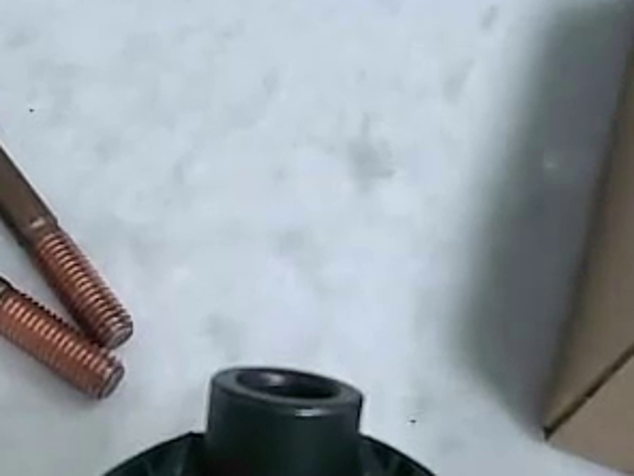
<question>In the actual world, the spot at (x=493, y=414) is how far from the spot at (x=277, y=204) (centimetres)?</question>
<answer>6.9 centimetres.</answer>
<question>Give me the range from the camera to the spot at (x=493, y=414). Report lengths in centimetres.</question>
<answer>19.8 centimetres.</answer>
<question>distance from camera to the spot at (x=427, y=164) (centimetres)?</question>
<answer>23.6 centimetres.</answer>
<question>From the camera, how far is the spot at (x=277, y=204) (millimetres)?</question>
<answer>226 millimetres.</answer>
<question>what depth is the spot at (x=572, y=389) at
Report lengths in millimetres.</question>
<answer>181 millimetres.</answer>
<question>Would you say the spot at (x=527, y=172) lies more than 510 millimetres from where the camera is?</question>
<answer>No.</answer>
